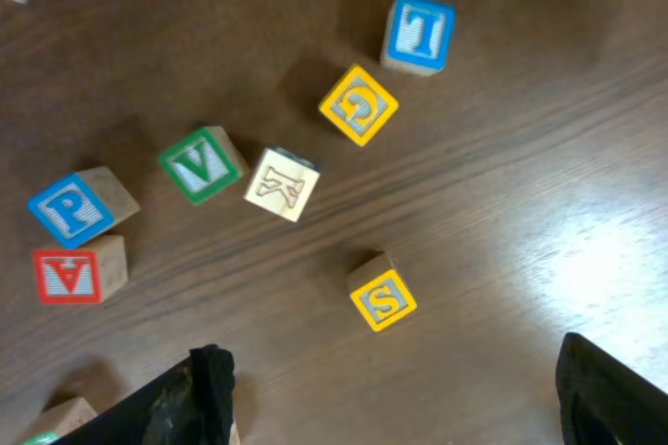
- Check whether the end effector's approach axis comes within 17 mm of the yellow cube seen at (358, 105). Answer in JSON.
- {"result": false}
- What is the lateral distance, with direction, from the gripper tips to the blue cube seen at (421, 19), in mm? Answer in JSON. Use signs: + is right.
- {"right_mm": 20}
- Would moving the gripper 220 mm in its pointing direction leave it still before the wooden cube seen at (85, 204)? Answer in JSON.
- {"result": false}
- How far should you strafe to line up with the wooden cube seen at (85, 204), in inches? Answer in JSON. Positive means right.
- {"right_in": -5.7}
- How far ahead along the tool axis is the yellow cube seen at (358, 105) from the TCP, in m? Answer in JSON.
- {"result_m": 0.139}
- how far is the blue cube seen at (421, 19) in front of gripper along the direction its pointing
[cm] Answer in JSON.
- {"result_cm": 15.1}
